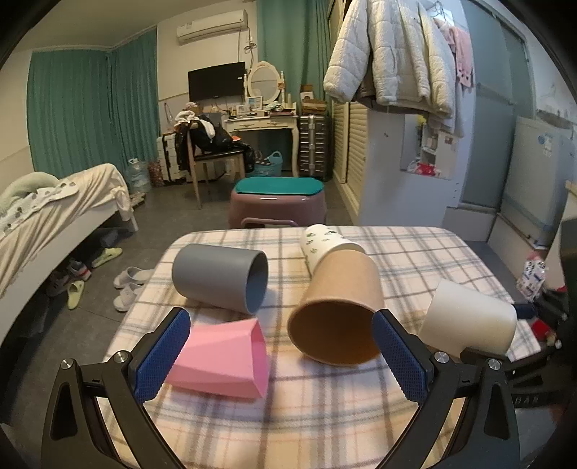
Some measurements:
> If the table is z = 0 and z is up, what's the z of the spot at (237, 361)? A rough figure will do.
about 59 millimetres
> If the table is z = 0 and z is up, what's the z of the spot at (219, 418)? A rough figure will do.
about 0 millimetres
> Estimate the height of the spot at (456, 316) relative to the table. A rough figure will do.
about 63 millimetres
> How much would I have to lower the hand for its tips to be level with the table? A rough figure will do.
about 97 millimetres
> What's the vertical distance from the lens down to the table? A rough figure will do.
about 199 millimetres
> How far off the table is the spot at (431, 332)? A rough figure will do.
about 40 millimetres
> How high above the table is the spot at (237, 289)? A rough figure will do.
about 49 millimetres
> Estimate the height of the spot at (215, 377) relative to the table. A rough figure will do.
about 48 millimetres
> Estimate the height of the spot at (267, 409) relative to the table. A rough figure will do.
about 0 millimetres
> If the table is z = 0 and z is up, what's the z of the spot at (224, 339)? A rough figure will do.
about 63 millimetres
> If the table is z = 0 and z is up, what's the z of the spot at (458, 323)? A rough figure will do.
about 60 millimetres
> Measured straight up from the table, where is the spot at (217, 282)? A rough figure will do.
about 50 millimetres
